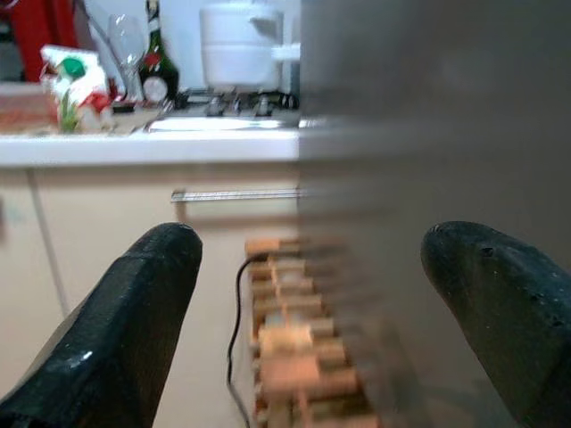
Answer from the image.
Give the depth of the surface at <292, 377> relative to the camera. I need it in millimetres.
around 300 mm
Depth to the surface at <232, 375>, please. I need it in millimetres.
around 639 mm
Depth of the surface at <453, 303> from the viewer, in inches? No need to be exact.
around 4 in
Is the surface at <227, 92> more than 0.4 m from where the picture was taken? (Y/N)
Y
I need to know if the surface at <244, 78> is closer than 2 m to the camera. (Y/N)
Y
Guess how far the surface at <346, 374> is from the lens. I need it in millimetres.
around 306 mm
